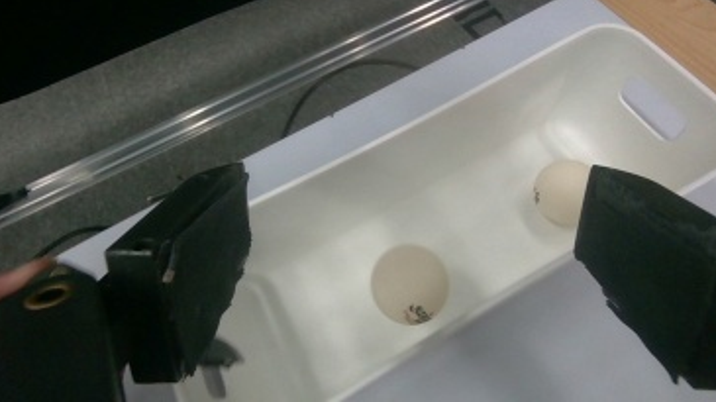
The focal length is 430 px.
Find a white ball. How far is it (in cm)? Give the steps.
Pixel: (560, 187)
Endpoints: (552, 219), (565, 162)
Apparent span = √((565 - 552)² + (219 - 162)²) = 58 px
Actual span ≈ 3.6 cm
Depth = focal length × actual span / apparent span = 430 × 3.6 / 58 = 26.7 cm
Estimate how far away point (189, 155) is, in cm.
115.2
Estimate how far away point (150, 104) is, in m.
1.22
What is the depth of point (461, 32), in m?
1.23
